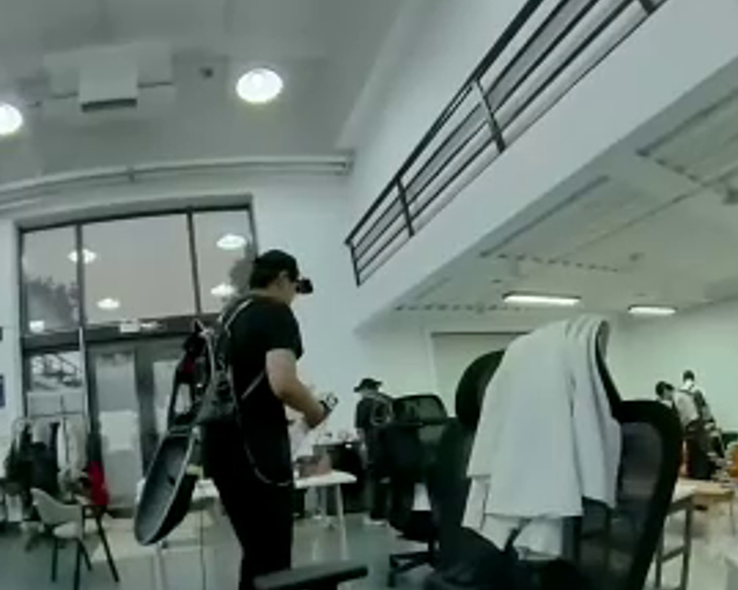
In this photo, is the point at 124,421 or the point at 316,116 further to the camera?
the point at 316,116

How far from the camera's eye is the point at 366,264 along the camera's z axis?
5.549 m

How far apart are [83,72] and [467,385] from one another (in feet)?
16.273

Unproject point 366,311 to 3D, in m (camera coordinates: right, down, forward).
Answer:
(-0.028, 0.196, 5.313)

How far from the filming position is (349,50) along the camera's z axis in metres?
4.933

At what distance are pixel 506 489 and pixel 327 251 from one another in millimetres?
5254

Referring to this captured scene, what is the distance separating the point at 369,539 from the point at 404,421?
1.523 m

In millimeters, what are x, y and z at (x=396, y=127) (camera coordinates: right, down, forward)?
(363, -1875, 4974)

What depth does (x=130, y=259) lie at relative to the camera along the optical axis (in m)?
5.033

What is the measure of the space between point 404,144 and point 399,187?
1.594 feet

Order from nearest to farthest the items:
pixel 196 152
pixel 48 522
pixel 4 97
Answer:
pixel 48 522, pixel 4 97, pixel 196 152

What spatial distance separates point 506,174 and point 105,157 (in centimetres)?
456.9

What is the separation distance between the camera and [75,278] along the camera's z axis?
4.574 metres

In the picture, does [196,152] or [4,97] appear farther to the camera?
[196,152]

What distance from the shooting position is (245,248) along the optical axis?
18.705 ft

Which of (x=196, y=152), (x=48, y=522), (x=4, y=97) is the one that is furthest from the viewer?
(x=196, y=152)

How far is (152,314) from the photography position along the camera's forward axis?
4906 millimetres

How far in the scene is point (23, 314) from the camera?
4.115 meters

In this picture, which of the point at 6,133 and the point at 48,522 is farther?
the point at 6,133

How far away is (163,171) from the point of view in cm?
518.0

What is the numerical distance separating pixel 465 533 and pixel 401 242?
412.0 cm

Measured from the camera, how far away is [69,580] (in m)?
1.903

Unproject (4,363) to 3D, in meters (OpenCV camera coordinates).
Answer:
(-4.256, 0.556, 3.655)
